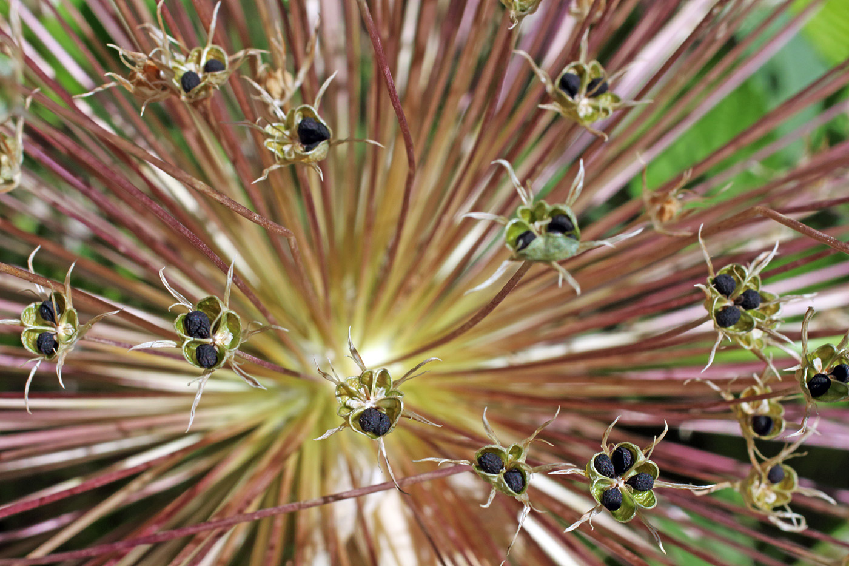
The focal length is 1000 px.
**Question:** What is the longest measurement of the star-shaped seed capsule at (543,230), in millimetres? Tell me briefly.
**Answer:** A ruler laid along the star-shaped seed capsule at (543,230) would read about 19 mm.

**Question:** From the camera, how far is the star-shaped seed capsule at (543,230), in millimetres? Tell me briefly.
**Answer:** The distance from the camera to the star-shaped seed capsule at (543,230) is 110 mm.

